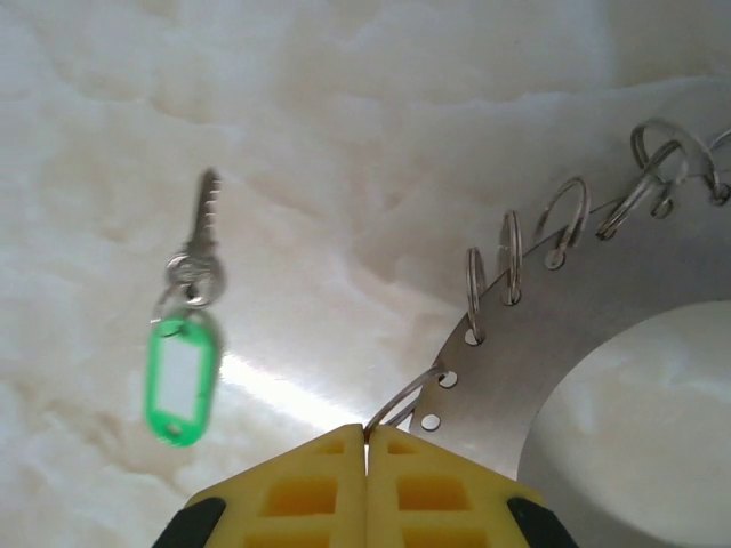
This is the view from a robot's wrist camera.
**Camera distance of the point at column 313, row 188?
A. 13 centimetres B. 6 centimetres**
A. 13 centimetres

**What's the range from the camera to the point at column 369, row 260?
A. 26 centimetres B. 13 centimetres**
B. 13 centimetres

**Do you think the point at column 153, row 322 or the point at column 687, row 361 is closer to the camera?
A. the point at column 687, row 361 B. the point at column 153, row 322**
A. the point at column 687, row 361

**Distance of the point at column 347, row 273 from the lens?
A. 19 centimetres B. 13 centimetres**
B. 13 centimetres

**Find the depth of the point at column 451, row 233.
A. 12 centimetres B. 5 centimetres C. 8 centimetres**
A. 12 centimetres

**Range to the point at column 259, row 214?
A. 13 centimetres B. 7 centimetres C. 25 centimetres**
A. 13 centimetres

